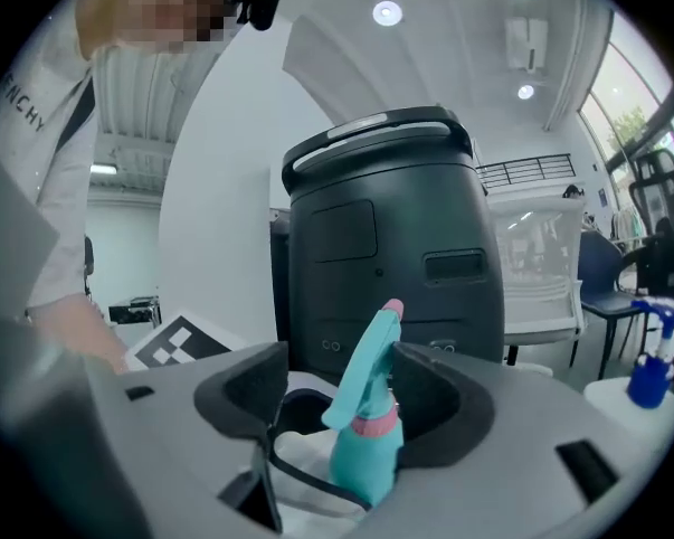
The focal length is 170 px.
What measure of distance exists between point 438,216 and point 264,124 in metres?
0.528

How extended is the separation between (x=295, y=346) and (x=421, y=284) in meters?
0.351

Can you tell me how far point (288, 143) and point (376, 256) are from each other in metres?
1.981

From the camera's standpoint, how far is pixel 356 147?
341 millimetres

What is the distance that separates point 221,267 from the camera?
11.90 inches

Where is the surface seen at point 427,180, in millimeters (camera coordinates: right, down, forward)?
(182, -177, 290)

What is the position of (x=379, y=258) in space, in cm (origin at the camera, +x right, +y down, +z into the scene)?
(8.3, -2.1, 32.4)

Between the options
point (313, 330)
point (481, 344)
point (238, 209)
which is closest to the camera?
point (481, 344)

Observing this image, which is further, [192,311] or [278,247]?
[278,247]

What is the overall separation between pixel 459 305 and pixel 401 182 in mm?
265

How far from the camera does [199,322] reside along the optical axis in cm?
25.9

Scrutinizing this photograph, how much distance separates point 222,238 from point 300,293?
0.221m

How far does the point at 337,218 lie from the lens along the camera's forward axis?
36.1 centimetres

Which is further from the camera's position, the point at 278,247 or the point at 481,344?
the point at 278,247

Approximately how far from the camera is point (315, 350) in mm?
390

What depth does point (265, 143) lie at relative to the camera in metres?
0.384

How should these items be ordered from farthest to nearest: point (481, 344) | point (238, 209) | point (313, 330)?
point (313, 330) > point (238, 209) > point (481, 344)

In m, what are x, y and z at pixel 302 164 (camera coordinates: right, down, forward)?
(-0.096, -0.288, 0.413)

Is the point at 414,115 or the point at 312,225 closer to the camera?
the point at 414,115

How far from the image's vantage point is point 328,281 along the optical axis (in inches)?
14.70

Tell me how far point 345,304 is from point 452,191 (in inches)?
12.54

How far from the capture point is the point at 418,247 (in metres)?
0.296

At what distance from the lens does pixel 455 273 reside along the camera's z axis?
10.83 inches
